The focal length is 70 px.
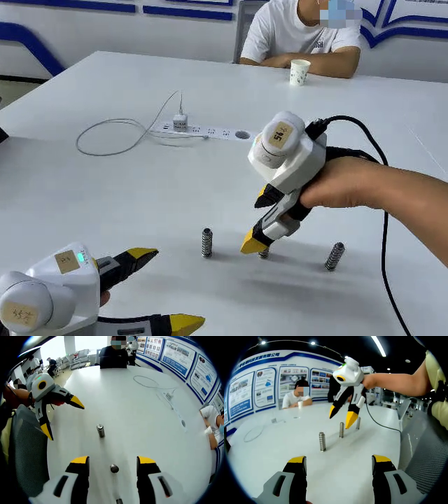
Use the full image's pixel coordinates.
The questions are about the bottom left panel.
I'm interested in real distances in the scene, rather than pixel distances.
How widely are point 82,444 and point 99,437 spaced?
52 mm

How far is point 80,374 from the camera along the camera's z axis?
0.411 m

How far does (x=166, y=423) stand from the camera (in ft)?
0.785

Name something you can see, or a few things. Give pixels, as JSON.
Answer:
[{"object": "mesh chair", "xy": [24, 455]}]

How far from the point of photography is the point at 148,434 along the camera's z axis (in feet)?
0.701

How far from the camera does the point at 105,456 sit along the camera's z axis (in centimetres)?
17.7

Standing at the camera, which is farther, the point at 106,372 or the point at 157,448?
the point at 106,372

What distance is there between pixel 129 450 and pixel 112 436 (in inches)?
2.48

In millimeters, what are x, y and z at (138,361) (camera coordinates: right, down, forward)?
(1233, -2975, 2557)

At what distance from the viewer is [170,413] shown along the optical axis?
26.9cm

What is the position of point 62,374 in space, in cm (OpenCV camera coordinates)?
(-216.7, -206.2, 210.5)

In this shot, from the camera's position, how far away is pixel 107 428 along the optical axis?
219 millimetres

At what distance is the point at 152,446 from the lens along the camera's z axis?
0.193m

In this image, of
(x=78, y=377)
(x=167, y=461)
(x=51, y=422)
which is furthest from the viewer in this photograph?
(x=78, y=377)

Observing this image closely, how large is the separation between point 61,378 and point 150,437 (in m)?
3.103

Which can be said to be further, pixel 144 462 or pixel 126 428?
pixel 126 428

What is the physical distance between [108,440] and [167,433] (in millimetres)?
211

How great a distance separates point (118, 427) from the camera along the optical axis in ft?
0.726
